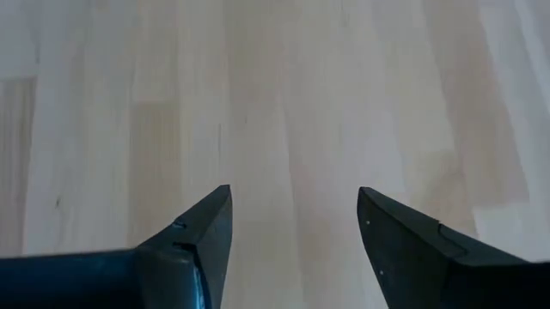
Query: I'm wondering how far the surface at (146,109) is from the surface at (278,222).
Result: 16.0 centimeters
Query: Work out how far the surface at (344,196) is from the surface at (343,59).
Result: 12.6 centimeters
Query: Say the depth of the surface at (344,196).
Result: 23.4 centimeters
